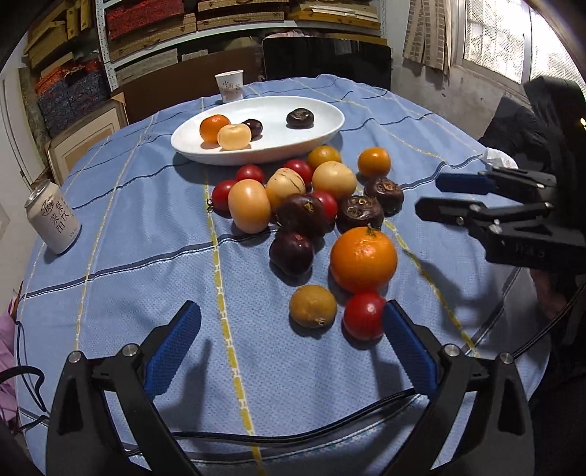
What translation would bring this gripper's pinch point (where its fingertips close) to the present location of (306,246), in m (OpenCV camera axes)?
(0.011, -0.031, 0.022)

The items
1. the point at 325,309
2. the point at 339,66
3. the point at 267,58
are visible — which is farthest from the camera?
the point at 339,66

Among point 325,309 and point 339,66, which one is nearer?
point 325,309

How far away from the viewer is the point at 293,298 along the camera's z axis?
0.132 m

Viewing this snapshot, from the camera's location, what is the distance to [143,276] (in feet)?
0.545

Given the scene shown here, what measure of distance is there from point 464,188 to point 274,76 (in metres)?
1.353

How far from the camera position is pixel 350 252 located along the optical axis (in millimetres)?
132

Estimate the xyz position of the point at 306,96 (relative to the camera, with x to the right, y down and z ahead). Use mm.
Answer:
(43, -366, 485)

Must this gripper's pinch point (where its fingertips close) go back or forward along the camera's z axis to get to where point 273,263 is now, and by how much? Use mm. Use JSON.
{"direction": "forward", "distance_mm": 41}

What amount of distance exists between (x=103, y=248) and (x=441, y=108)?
1834 mm

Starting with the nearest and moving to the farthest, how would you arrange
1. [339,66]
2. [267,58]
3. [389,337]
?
[389,337] → [267,58] → [339,66]

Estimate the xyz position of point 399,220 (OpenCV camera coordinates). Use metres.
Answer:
(0.104, -0.019, 0.195)

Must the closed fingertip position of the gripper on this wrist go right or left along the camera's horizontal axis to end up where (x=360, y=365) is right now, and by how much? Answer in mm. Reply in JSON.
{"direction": "right", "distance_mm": 43}

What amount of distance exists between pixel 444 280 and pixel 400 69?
189.5cm

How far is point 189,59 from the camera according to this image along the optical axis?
2.884 ft

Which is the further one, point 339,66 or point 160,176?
point 339,66

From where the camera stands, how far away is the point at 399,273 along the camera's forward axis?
0.520ft

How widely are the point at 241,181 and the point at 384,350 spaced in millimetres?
163

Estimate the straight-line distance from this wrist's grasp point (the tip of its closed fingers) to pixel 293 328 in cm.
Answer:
2.3

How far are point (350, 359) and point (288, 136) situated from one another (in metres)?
0.290

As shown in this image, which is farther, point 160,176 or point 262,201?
point 160,176

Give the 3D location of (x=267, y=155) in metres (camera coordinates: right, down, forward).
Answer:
(-0.023, -0.090, 0.223)

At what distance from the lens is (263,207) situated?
17.1 centimetres

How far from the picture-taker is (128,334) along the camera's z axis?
131 millimetres

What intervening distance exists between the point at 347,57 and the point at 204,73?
0.932 metres

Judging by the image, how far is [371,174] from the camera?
223 millimetres

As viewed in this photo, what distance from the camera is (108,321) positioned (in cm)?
13.6
